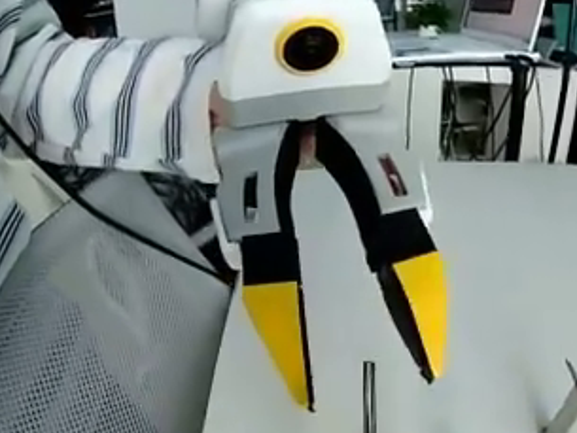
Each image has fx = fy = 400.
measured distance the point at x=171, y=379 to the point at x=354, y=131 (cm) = 23.4
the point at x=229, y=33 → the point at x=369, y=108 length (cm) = 7.6
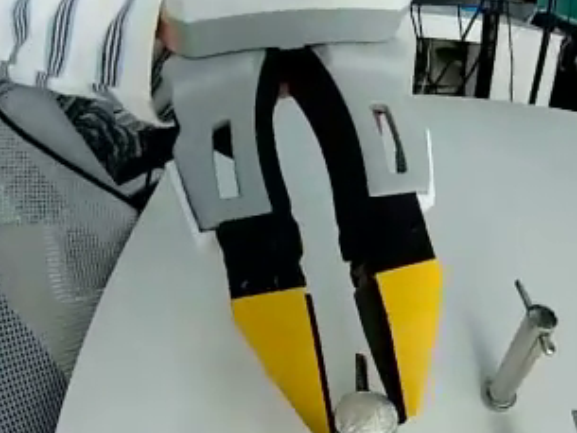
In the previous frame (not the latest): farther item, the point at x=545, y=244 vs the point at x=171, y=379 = point at x=545, y=244
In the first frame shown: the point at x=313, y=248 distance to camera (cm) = 43.2
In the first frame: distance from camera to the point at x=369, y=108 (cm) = 18.8
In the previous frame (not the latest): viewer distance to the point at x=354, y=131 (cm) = 18.7
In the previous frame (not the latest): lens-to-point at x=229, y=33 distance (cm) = 15.5
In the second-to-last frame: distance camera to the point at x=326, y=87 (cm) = 17.3
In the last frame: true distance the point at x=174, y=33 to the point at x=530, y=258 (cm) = 26.0
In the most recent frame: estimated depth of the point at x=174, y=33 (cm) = 11.8
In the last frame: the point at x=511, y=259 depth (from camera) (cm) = 24.9
